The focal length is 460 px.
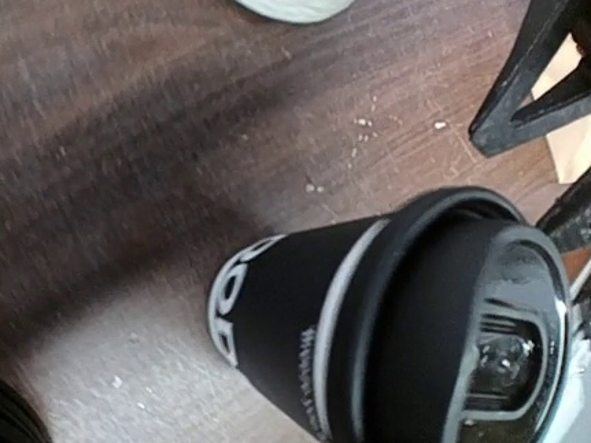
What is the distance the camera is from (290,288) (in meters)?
0.130

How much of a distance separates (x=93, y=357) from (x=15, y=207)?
65 mm

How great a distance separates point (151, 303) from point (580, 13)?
192 mm

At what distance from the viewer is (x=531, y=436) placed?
10.9cm

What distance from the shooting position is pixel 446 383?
0.083 m

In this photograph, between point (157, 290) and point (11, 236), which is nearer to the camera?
point (11, 236)

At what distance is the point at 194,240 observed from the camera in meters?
0.186

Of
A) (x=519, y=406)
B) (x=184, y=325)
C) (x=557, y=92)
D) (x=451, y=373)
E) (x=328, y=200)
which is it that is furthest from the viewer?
(x=328, y=200)

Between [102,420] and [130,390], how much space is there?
0.018m

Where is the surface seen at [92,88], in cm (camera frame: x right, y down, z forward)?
(-8.0, -5.3, 16.6)

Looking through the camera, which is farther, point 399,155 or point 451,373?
point 399,155

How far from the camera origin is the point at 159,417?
175 mm

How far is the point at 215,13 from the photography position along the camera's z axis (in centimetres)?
19.4

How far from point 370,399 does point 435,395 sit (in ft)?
0.051

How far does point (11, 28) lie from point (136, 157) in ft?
0.249

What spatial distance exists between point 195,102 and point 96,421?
0.455 ft

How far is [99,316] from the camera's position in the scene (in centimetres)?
16.5

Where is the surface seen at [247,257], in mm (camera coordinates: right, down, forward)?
(-19, 14, 179)

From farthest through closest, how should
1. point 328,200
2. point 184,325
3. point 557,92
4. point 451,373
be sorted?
point 328,200
point 184,325
point 557,92
point 451,373

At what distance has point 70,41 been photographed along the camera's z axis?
161 mm

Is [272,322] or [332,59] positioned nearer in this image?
[272,322]

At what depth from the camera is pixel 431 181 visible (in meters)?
0.260

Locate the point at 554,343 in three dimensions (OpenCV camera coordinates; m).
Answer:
(0.075, 0.034, 0.115)
